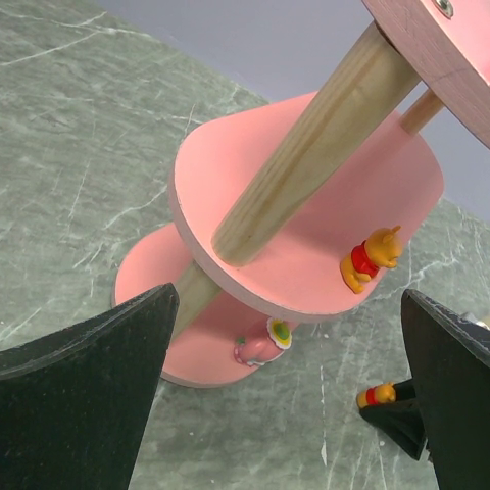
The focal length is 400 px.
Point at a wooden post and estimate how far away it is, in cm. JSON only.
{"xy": [373, 77], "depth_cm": 15.3}
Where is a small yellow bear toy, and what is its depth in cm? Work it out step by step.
Position in the image: (380, 250)
Edges: (344, 279), (398, 239)
Apparent size = sqrt((398 - 344)**2 + (279 - 239)**2) = 67 px
True size ~ 4.8 cm
Depth = focal length * true size / apparent size = 400 * 4.8 / 67 = 28.7 cm
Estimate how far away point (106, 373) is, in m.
0.099
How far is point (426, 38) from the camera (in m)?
0.132
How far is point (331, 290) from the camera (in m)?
0.278
